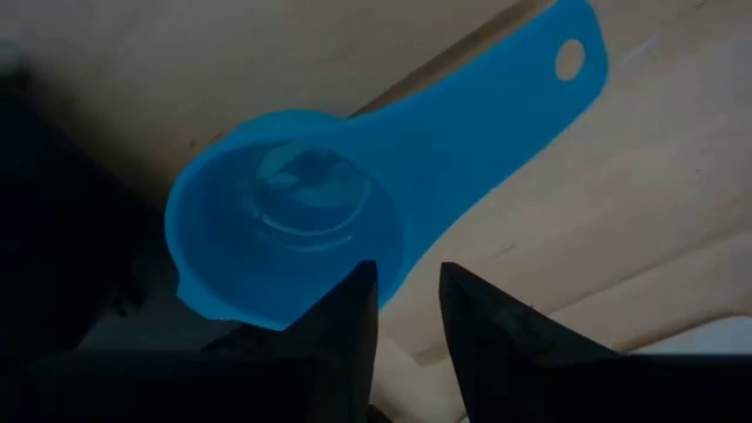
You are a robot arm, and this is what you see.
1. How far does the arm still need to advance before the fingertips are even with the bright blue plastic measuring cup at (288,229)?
~4.3 centimetres
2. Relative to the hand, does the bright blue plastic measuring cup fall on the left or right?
left
